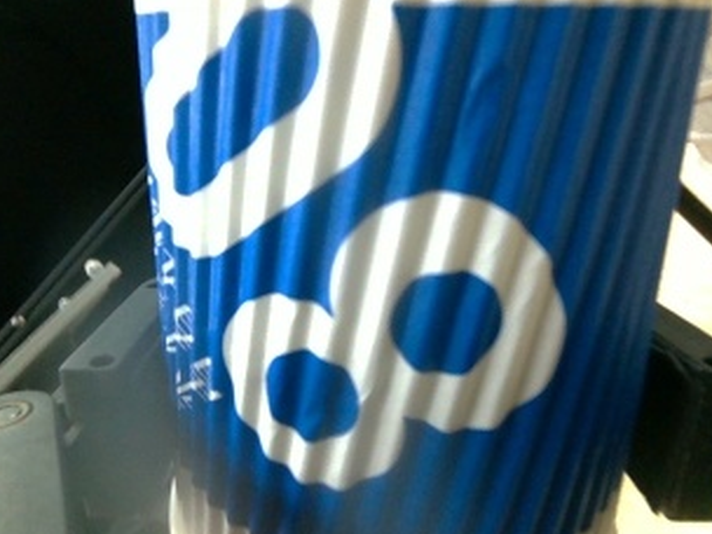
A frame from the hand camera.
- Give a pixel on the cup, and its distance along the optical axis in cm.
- (401,279), 5 centimeters
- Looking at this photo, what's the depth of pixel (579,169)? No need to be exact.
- around 4 centimeters
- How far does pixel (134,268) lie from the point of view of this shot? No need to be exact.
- around 116 centimeters
